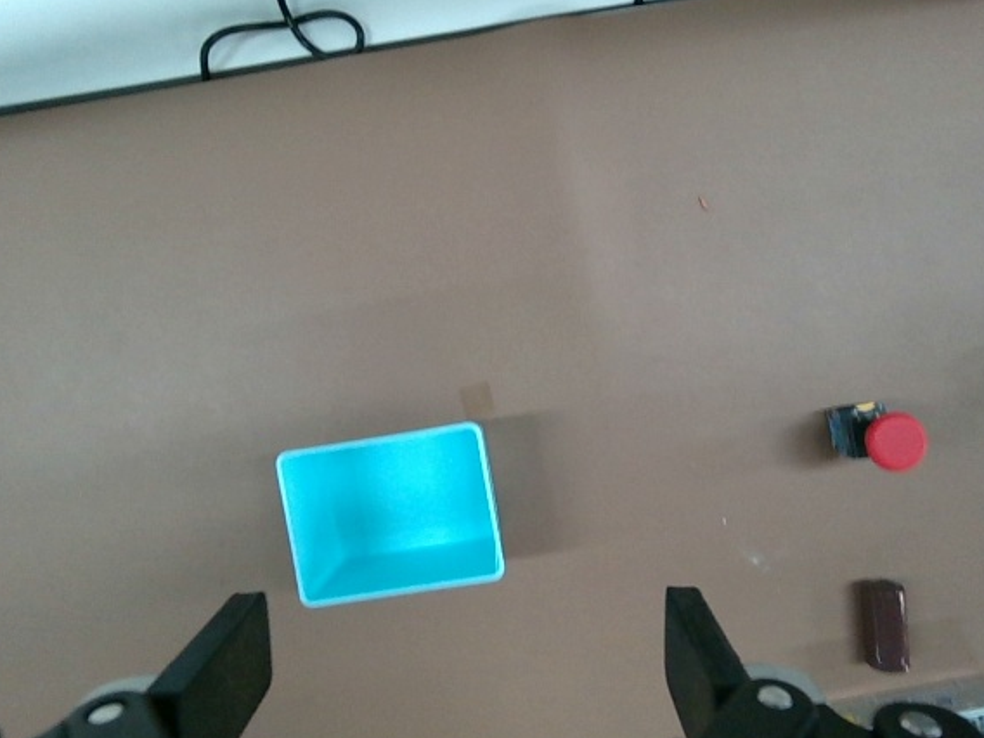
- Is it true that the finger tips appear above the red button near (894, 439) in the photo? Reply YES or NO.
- NO.
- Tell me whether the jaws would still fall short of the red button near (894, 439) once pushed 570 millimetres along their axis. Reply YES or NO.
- NO
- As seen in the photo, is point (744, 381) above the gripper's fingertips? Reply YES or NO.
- YES.
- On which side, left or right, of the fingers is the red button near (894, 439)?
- Hmm, right.
